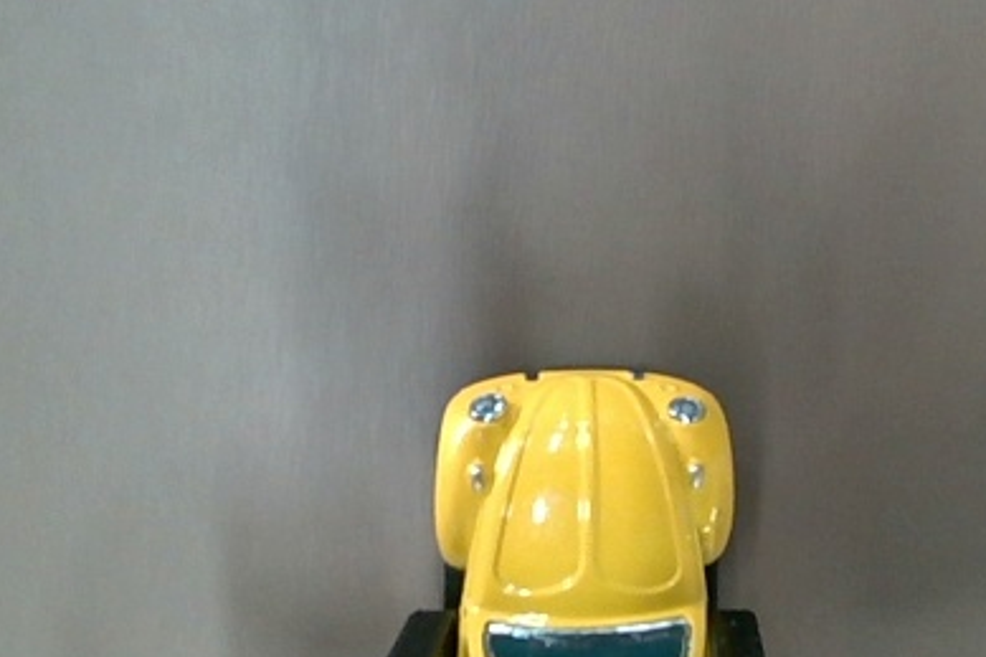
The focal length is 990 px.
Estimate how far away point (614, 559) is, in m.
0.13
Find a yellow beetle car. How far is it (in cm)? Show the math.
Position in the image: (586, 483)
Opposite edges: (460, 630), (705, 630)
Size in the image = 705 − 460 = 245 px
True size ≈ 3.3 cm
Distance = focal length × true size ÷ size in the image = 990 × 3.3 ÷ 245 = 13.3 cm
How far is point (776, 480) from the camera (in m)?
0.17
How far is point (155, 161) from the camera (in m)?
0.16
